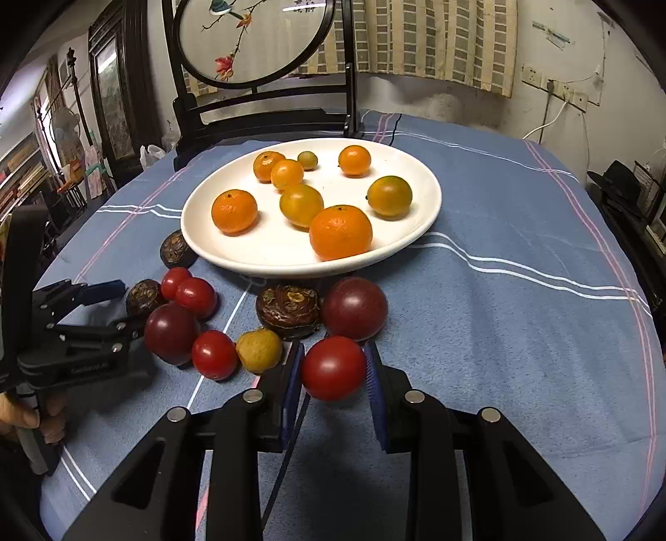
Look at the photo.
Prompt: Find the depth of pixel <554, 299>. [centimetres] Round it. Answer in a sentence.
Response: The range from the camera to pixel <554, 299> is 16 cm.

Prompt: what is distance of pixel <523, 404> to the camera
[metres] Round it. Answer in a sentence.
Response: The z-distance from the camera to pixel <523, 404> is 0.11 m.

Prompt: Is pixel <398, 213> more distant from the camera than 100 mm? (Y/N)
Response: Y.

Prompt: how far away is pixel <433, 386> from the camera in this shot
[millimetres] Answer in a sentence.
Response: Looking through the camera, pixel <433, 386> is about 134 mm away.

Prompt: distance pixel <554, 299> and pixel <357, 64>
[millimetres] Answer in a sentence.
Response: Pixel <554, 299> and pixel <357, 64> sit about 933 mm from each other.

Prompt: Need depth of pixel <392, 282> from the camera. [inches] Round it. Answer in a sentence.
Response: Pixel <392, 282> appears at a camera distance of 7 in.

